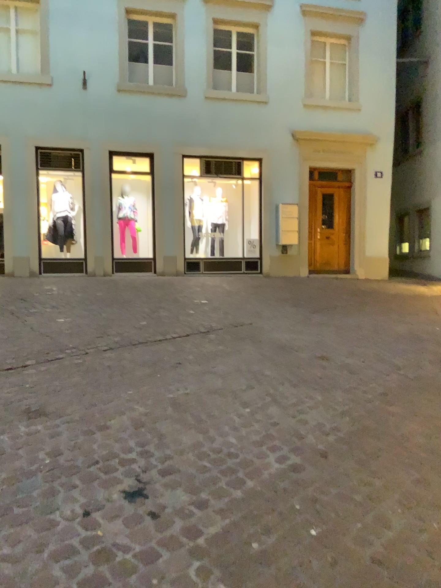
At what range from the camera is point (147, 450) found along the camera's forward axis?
2.54 meters

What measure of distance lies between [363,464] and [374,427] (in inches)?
19.1

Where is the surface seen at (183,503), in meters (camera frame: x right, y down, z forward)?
(-0.16, 0.94, 2.11)

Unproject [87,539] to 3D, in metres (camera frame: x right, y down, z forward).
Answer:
(-0.51, 0.97, 1.86)

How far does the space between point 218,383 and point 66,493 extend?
5.24 feet

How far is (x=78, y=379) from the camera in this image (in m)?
3.58

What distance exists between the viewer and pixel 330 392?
3471 millimetres

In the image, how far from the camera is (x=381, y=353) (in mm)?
4500

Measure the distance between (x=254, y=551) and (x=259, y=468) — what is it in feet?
1.99

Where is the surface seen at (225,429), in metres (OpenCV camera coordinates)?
(0.03, 0.83, 2.83)

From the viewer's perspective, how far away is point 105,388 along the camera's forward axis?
3.41 metres

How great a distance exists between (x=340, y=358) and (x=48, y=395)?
2.46m

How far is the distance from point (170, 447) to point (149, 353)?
5.64 feet

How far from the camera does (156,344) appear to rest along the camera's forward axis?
4531 millimetres

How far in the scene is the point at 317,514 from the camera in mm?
2045

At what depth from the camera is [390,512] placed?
207cm

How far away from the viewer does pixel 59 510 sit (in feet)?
6.64
